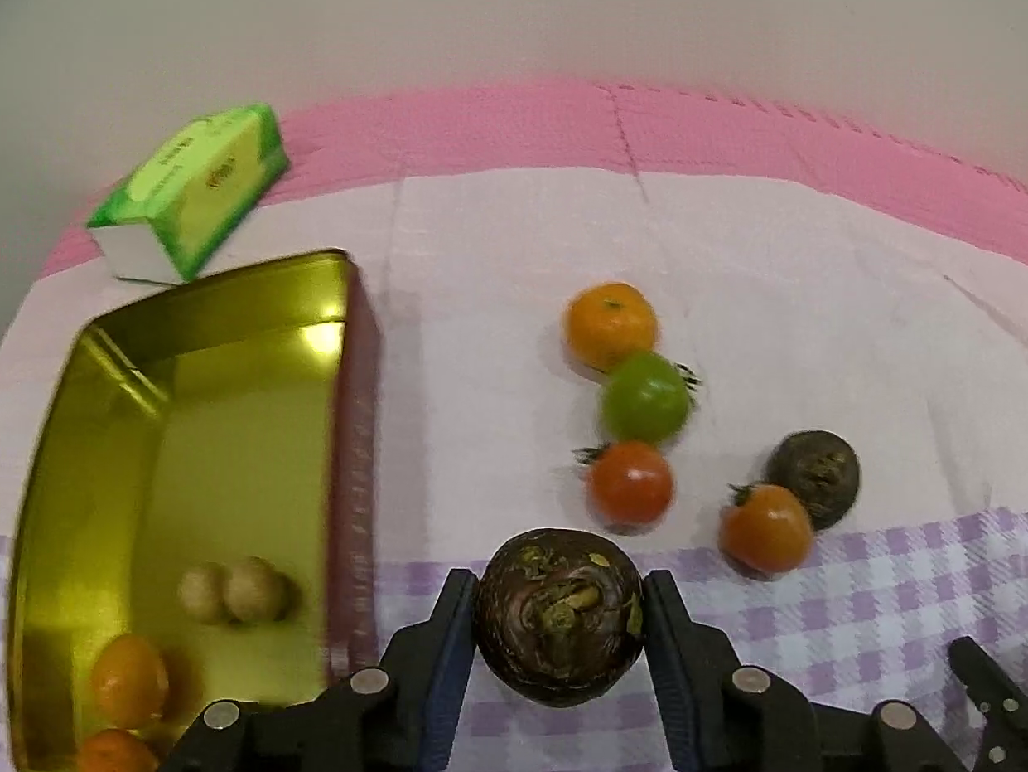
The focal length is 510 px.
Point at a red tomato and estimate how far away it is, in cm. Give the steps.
Position in the image: (631, 483)
Edges: (587, 488), (674, 483)
Span in the image = √((674 − 587)² + (488 − 483)²) = 87 px
True span ≈ 3.2 cm
Distance = focal length × true span ÷ span in the image = 510 × 3.2 ÷ 87 = 18.8 cm
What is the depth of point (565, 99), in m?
0.348
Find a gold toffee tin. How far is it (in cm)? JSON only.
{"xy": [184, 405], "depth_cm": 21.2}
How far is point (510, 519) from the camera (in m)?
0.196
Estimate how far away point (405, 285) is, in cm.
25.0
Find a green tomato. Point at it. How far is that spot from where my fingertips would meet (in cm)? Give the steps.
Where the fingertips would meet: pixel (559, 586), depth ≈ 13.1 cm
Green tomato: pixel (645, 409), depth ≈ 18.7 cm
Ahead = object depth − fingertip depth = 18.7 − 13.1 = 5.6 cm
Right of the fingertips ≈ 3.2 cm
Down from the fingertips ≈ -5.1 cm
Distance = √(ahead² + right² + down²) = √(5.6² + 3.2² + (-5.1)²) = 8.2 cm
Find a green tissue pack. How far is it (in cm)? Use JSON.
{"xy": [192, 189], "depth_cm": 22.6}
